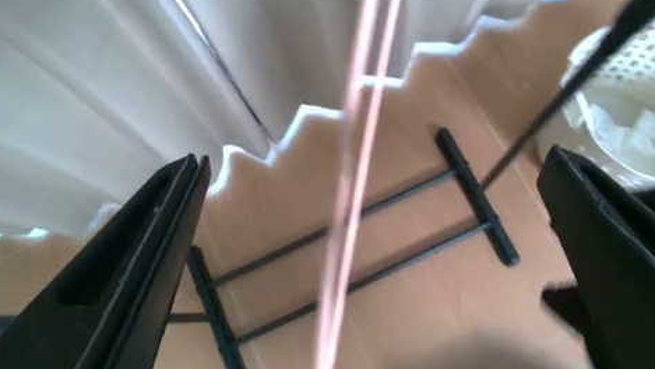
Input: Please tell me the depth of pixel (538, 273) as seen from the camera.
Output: The camera is 1.17 metres from pixel (538, 273).
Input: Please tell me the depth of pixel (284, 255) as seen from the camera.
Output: The camera is 1.24 metres from pixel (284, 255).
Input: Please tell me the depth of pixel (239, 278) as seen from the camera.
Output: The camera is 1.23 metres from pixel (239, 278).
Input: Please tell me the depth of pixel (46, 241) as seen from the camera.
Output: The camera is 1.32 metres from pixel (46, 241).
